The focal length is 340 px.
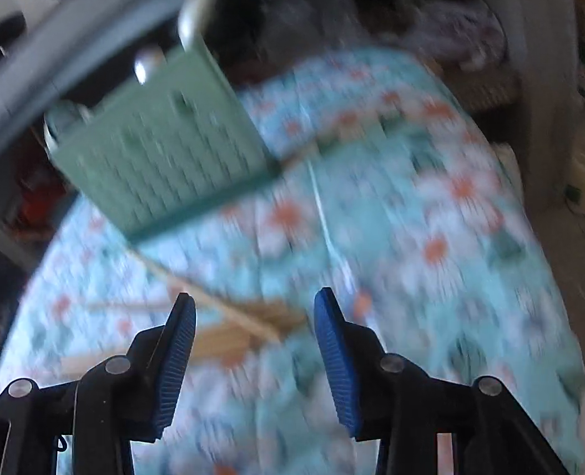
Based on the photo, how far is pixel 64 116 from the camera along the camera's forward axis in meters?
0.282

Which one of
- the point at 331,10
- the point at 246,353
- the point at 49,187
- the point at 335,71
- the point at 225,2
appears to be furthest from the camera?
the point at 49,187

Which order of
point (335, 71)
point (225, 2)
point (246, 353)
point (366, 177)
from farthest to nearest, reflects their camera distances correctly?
point (225, 2) → point (335, 71) → point (366, 177) → point (246, 353)

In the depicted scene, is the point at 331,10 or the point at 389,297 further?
the point at 331,10

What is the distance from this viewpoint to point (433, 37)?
0.485 meters

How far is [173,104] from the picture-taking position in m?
0.241

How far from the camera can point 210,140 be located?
0.267 meters

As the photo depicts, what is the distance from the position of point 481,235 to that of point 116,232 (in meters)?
0.373

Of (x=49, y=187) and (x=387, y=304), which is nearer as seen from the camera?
(x=387, y=304)

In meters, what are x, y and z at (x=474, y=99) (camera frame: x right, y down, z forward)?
(0.322, -0.229, 0.495)

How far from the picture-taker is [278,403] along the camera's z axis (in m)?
0.173

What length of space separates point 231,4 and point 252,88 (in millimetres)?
420

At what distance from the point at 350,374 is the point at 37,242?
1.053 metres

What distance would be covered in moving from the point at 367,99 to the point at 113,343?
33.2cm

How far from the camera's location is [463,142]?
25.0 cm

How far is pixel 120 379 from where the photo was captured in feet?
0.225

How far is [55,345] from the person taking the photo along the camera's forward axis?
279 millimetres

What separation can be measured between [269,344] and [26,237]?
939mm

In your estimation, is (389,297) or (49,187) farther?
(49,187)

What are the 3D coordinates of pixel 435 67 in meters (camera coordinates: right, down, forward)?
(0.259, -0.287, 0.505)

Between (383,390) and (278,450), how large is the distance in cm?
11.4

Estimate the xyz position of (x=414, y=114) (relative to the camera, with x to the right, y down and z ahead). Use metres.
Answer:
(0.115, -0.111, 0.288)

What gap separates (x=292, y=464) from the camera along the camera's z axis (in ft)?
0.487
